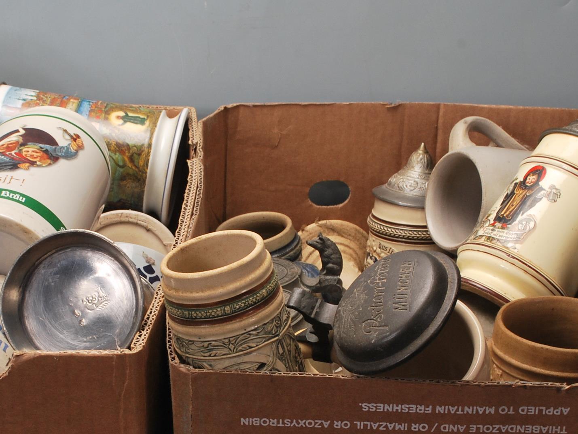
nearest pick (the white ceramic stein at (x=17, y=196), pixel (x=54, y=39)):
the white ceramic stein at (x=17, y=196)
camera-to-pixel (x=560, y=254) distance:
0.556 m
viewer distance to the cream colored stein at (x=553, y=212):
0.559 m
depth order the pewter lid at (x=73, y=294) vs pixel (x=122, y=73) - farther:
pixel (x=122, y=73)
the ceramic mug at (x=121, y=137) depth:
0.695 m
